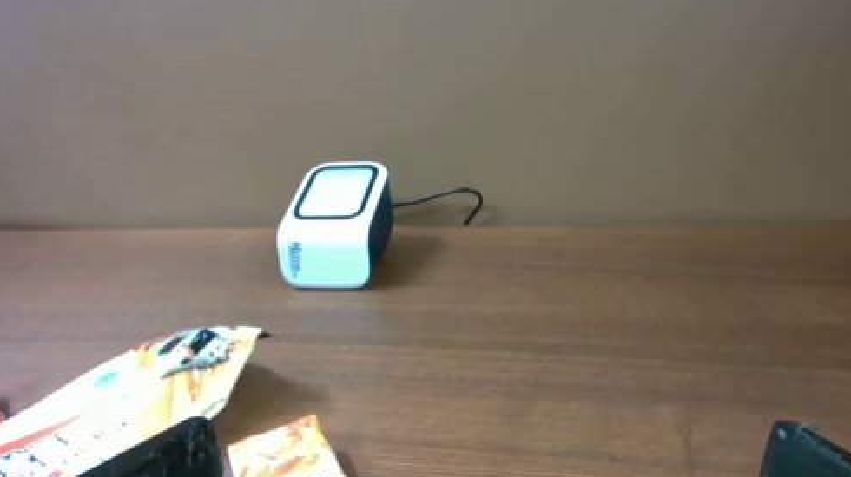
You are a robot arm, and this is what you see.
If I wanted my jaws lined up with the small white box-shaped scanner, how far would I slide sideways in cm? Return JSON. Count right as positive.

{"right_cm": -14.5}

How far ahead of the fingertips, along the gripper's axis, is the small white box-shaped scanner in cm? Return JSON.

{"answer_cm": 40.1}

